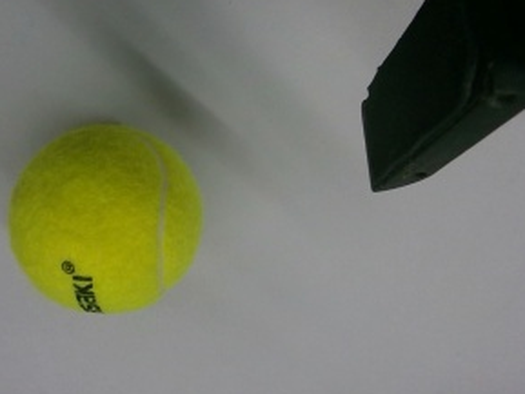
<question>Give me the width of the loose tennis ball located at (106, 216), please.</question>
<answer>6.0 centimetres</answer>
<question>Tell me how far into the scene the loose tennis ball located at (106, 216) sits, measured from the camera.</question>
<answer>11.0 centimetres</answer>
